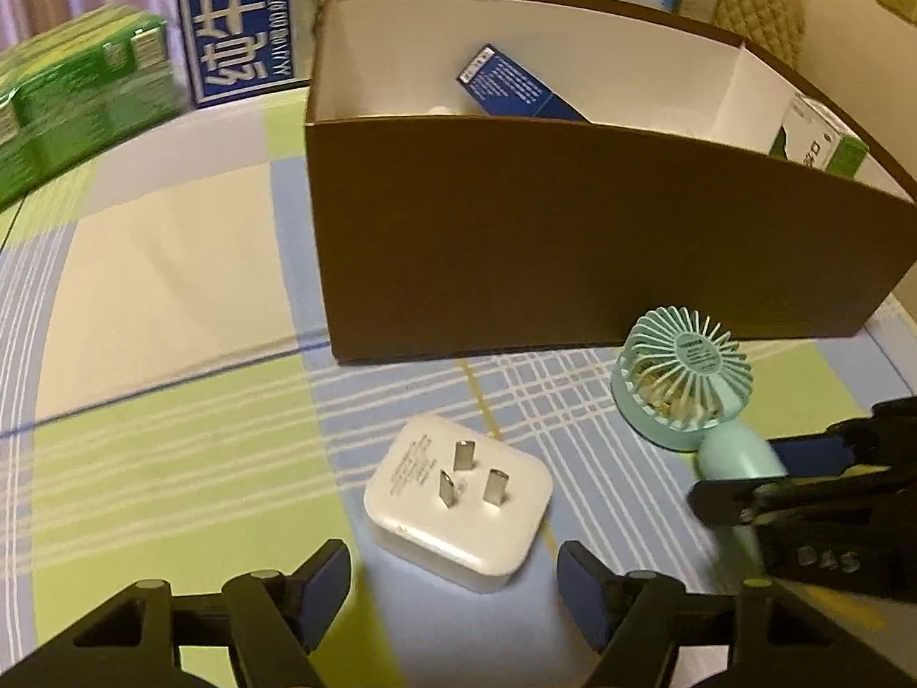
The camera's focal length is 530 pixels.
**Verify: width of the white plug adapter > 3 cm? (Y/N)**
Y

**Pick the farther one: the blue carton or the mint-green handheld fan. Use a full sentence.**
Measured from the camera, the farther of the blue carton and the mint-green handheld fan is the blue carton.

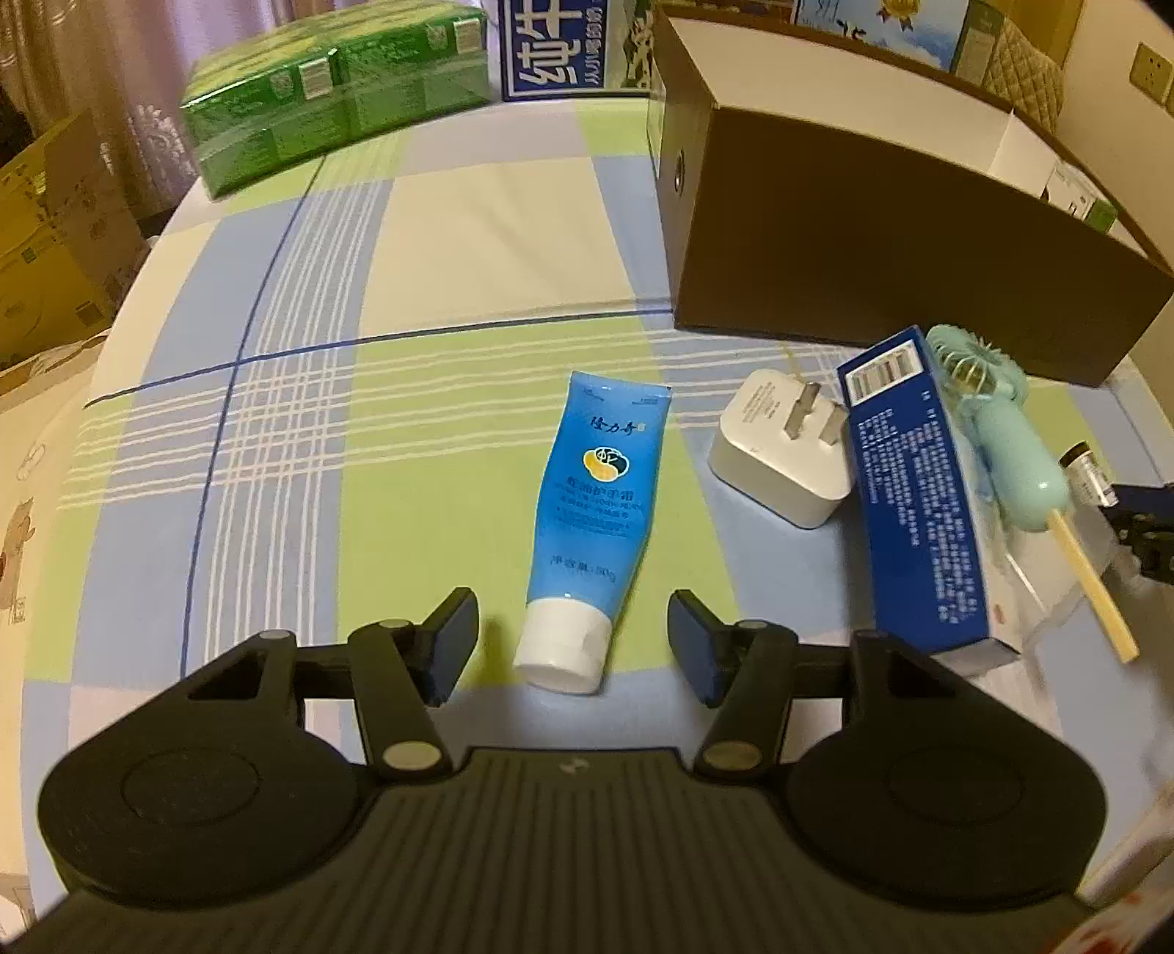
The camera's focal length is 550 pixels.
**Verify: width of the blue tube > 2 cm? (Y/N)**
Y

